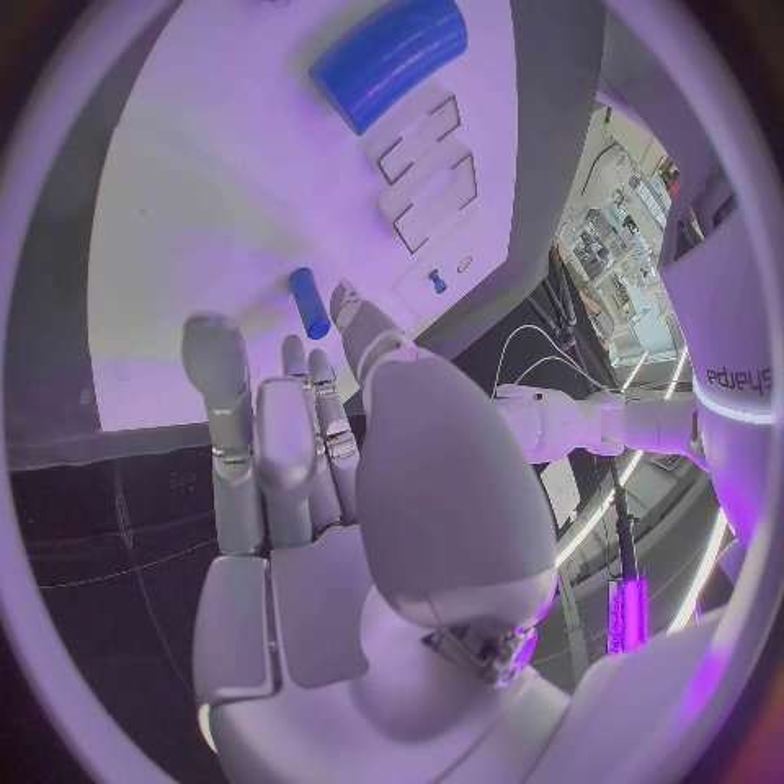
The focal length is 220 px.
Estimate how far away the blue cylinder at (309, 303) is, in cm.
13.6
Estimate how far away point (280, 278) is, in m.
0.139
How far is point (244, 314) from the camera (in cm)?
14.3
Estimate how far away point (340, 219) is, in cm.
12.8
